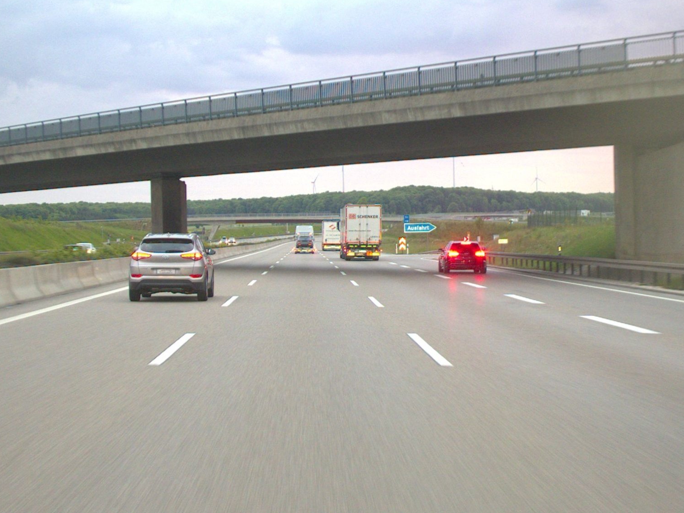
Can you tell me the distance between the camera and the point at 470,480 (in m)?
9.64

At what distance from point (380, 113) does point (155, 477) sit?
185 ft

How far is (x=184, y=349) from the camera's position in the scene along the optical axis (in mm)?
20016

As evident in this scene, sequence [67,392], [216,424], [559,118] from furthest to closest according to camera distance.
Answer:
[559,118], [67,392], [216,424]

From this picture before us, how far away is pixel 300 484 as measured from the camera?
9400 millimetres

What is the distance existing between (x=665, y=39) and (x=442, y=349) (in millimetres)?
35783

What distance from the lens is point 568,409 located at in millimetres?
13682

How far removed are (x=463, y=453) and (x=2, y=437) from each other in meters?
3.40

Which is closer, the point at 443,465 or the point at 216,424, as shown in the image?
the point at 443,465

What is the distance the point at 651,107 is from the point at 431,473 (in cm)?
5039

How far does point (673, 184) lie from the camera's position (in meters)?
62.6

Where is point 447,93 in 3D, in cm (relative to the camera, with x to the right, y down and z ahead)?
(420, -645, 6225)

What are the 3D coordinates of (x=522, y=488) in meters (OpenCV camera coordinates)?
(1.08, 1.38, 9.33)

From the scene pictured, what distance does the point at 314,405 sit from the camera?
13.9 metres

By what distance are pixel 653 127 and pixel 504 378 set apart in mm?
44891

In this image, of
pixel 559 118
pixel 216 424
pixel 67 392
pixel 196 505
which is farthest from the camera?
pixel 559 118

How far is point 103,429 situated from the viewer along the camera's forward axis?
1200 cm

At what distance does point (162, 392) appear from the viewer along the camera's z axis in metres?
14.9

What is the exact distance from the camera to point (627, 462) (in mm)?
10495

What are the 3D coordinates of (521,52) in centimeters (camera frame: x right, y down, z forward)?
(680, -769, 5928)

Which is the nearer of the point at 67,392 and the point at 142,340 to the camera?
the point at 67,392

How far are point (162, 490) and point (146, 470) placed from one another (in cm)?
71

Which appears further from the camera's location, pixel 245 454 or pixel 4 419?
pixel 4 419
